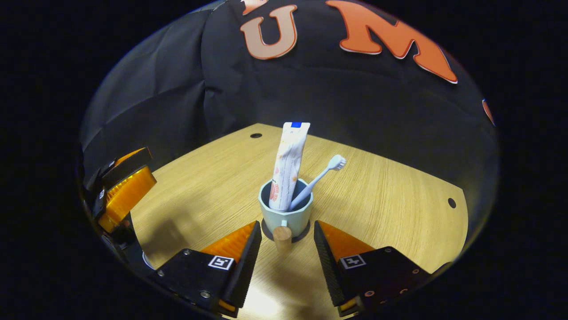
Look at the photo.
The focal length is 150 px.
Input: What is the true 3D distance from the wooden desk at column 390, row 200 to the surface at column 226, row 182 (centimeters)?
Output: 36.0 centimeters
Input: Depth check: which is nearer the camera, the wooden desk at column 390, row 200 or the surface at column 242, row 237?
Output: The surface at column 242, row 237
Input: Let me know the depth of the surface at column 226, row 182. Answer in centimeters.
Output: 30.0 centimeters
